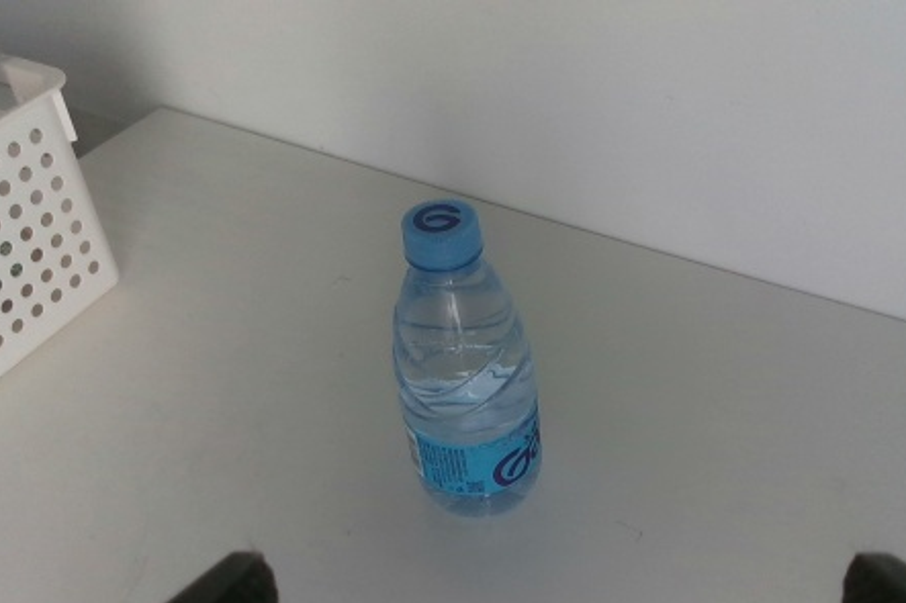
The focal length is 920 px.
Prompt: How far off is the bottle near [463, 360] from whoever took this picture? Answer in m. Number only.
Response: 0.394

Prompt: How broad is the bottle near [463, 360]? Answer in m. Number only.
Response: 0.060

Prompt: How far should the jaws open to grab the blue ribbed cap near [440, 223]? Answer in m. Number only.
Response: 0.031

